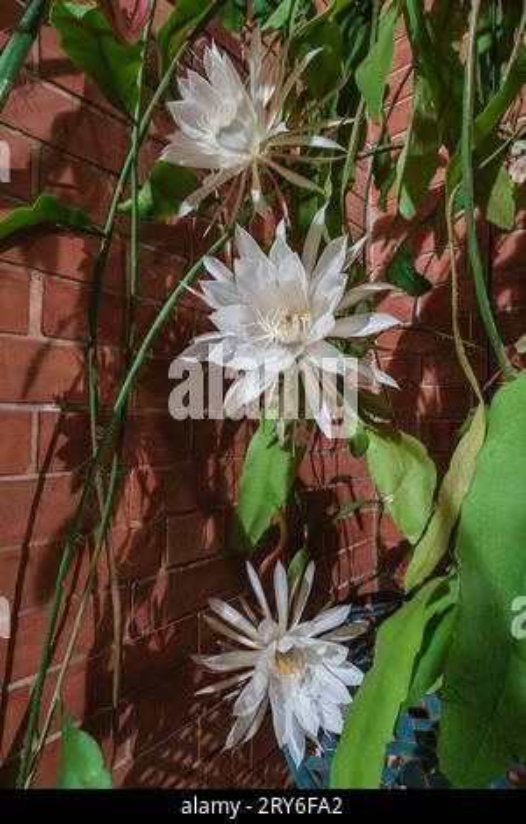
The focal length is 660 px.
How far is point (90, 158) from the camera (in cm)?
69.7
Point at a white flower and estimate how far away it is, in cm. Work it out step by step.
Location: (288, 325)
Edges: (239, 227), (328, 435)
Span in pixels = √((328 - 239)² + (435 - 227)²) = 226 px
Real span ≈ 17.3 cm
Depth = focal length × real span / span in pixels = 660 × 17.3 / 226 = 50.5 cm
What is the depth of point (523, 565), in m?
0.411
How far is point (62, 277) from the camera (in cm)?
66.5
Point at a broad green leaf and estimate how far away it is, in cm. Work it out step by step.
Location: (386, 688)
Edges: (344, 788), (437, 579)
Span in pixels = √((437 - 344)² + (788 - 579)²) = 229 px
Real span ≈ 15.6 cm
Depth = focal length × real span / span in pixels = 660 × 15.6 / 229 = 45.0 cm
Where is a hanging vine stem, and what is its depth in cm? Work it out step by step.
Location: (92, 490)
Edges: (18, 784), (228, 232)
Span in pixels = √((228 - 18)² + (784 - 232)²) = 591 px
Real span ≈ 44.6 cm
Depth = focal length × real span / span in pixels = 660 × 44.6 / 591 = 49.8 cm
